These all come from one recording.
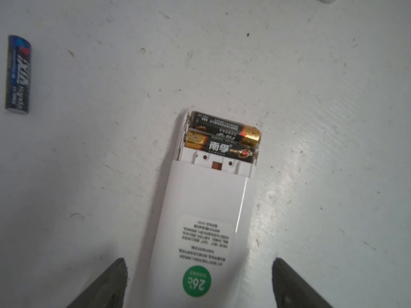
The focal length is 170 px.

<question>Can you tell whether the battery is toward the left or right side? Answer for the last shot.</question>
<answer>Left.</answer>
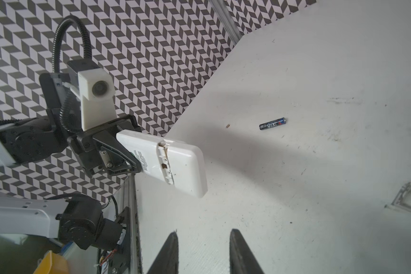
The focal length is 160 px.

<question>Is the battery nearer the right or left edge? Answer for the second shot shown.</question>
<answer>Right.</answer>
